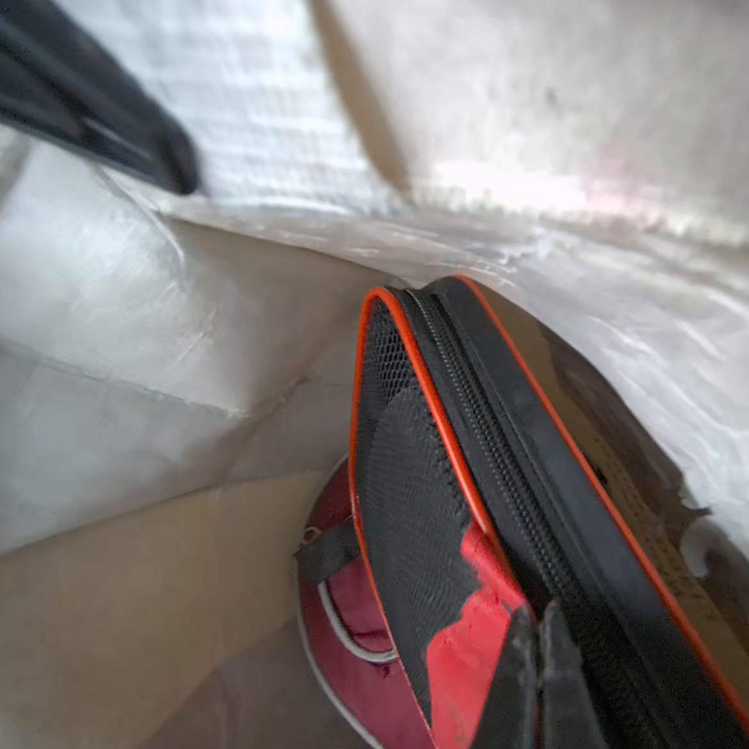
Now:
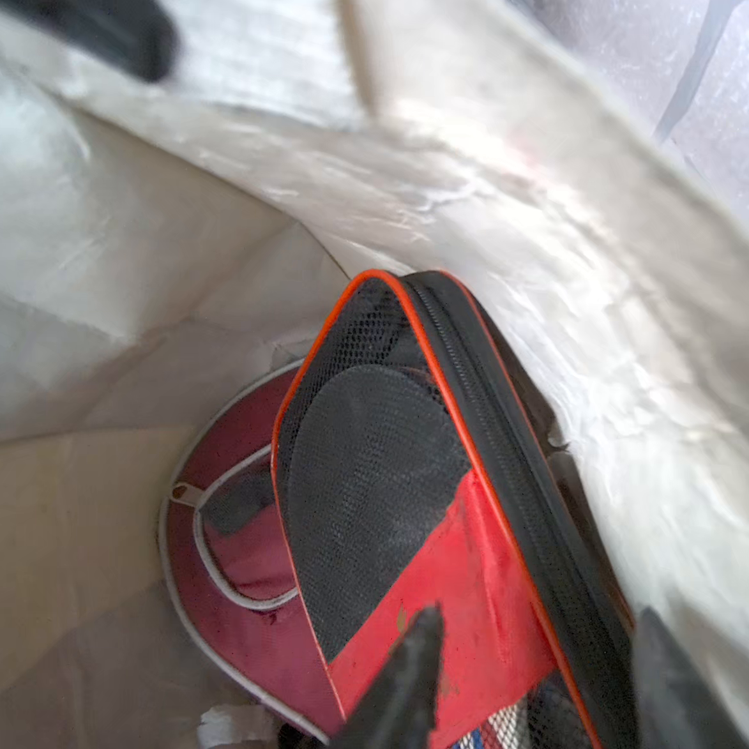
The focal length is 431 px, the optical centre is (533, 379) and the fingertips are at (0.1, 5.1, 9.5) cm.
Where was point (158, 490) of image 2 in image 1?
[292, 534]
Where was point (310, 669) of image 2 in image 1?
[417, 730]
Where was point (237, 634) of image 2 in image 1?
[354, 681]
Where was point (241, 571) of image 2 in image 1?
[357, 619]
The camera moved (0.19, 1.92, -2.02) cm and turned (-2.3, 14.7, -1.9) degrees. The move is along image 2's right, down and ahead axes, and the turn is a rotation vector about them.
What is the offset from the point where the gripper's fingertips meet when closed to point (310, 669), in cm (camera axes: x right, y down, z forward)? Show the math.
Same point in image 1: (417, 730)
Lens distortion: small
Without the rotation = (417, 730) rotated by (2.3, -14.7, 1.9) degrees = (280, 733)
Disparity in y = 733 - 669 = 64 px
Pixels from centre = 733 - 379 = 354 px
Depth = (focal length · move down - pixels from centre · move ahead) / disparity = (431 · 1.92 - 354 · (-2.02)) / 64 = (827.52 - (-715.08)) / 64 = 1542.6 / 64 = 24.1 cm
Right of the camera ≈ -12.5 cm
Down from the camera ≈ 15.1 cm
Offset = (right, down, depth) - fingertips = (-12.5, 15.1, 24.1) - (0.1, 5.1, 9.5) = (-12.6, 10.0, 14.6) cm
Between the fingers? no
